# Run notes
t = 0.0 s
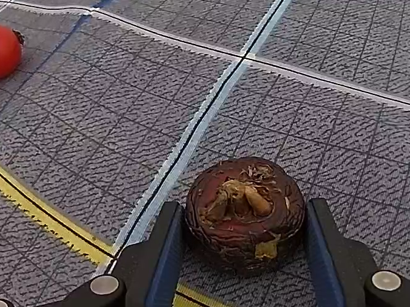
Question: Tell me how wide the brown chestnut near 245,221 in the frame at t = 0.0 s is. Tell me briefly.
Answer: It measures about 3.6 cm.

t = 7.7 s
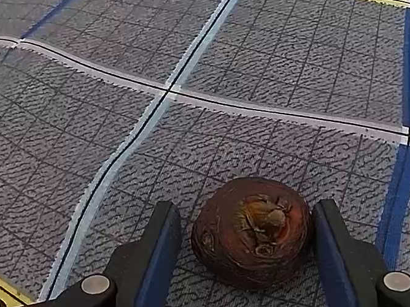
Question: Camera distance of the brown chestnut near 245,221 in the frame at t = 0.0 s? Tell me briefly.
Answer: Depth: 10.8 cm.

